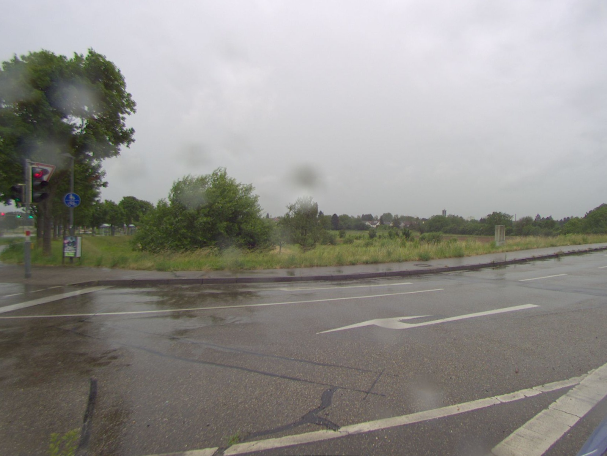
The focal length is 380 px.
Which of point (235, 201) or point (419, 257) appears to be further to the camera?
point (235, 201)

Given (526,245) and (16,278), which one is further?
(526,245)

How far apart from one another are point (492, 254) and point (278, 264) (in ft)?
36.1

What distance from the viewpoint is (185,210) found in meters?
21.2

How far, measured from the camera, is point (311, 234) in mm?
47319

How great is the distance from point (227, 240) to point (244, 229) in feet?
3.64

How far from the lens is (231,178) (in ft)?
82.5

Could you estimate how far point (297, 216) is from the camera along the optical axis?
155 ft

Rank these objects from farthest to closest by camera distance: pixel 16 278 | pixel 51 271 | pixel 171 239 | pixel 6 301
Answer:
pixel 171 239 > pixel 51 271 > pixel 16 278 > pixel 6 301

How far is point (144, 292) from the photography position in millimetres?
9516

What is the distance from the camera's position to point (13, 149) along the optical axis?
15.9m

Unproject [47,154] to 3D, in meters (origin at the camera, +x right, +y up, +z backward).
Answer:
(-12.16, 3.37, -18.50)

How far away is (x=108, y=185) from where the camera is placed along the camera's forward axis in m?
21.6

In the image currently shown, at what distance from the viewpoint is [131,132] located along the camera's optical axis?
19684mm

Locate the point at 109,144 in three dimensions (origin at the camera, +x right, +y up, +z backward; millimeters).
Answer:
(-10637, 4430, -21142)

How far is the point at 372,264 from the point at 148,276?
784 centimetres

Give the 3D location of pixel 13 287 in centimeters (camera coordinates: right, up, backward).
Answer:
(-791, -155, -1068)

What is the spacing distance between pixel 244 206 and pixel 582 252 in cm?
1984

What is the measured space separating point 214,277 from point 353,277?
438 centimetres

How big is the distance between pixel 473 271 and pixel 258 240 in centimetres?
1314

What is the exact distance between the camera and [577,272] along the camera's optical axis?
489 inches

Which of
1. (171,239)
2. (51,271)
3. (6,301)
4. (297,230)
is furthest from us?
(297,230)

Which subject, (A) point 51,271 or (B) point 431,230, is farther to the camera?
(B) point 431,230
